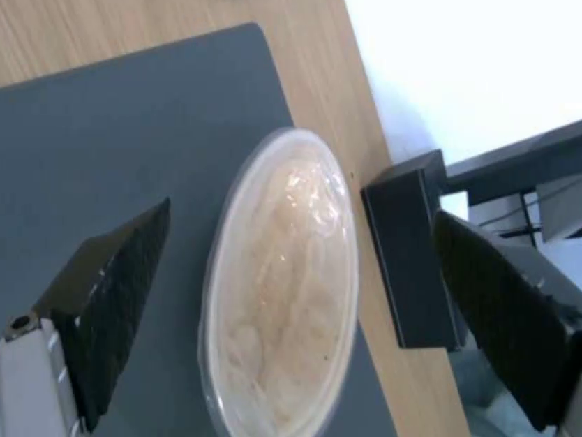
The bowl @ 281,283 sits 30.5cm from the camera.
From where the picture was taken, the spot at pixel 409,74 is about 57.9cm away.
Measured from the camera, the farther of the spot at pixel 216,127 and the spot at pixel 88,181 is the spot at pixel 216,127.
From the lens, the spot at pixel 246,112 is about 35.1cm away.
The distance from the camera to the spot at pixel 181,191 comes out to 27.4cm.
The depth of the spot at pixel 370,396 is 44.5cm.
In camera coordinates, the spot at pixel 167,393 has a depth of 24.0cm.
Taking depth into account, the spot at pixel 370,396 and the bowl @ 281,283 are 22.0cm apart.
